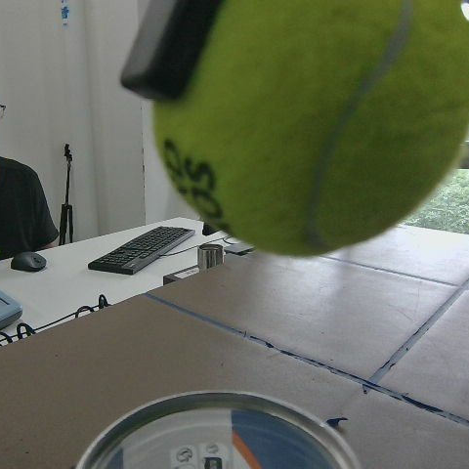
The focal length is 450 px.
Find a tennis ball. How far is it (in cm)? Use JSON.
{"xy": [322, 114], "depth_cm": 10.3}
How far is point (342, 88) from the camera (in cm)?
10.0
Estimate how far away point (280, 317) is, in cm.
69.9
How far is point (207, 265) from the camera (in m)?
0.97
